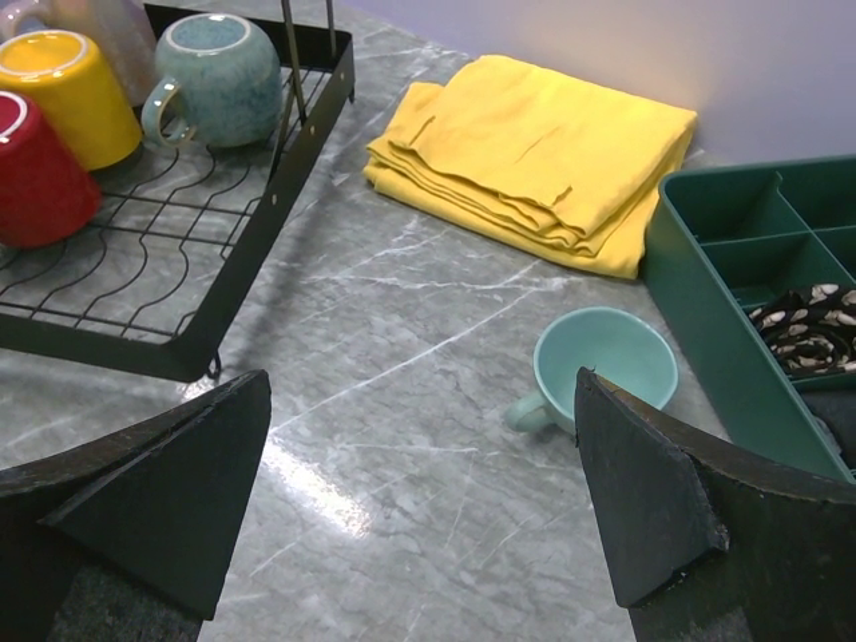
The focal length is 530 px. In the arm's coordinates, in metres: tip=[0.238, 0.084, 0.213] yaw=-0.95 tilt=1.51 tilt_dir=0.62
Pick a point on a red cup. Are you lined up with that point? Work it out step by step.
Red cup: pixel (48, 194)
Where the gripper would land if it went straight down: (421, 555)
Offset right in the picture ~ -0.292 m
Offset up in the picture ~ 0.237 m
Picture right, in the arm's axes = (cos(yaw), sin(yaw)) = (cos(-0.95), sin(-0.95)) = (0.582, -0.813)
Picture up, in the arm's axes = (-sin(yaw), cos(yaw)) = (0.813, 0.582)
Move = offset right * picture right + offset up * picture up = -0.292 * (0.582, -0.813) + 0.237 * (0.813, 0.582) = (0.023, 0.375) m
Goal = tip + move = (0.238, 0.084) + (0.023, 0.375) = (0.261, 0.459) m
Distance to move = sqrt(0.023**2 + 0.375**2) = 0.376 m
Lined up (within 0.02 m)? 0.376 >= 0.02, so no
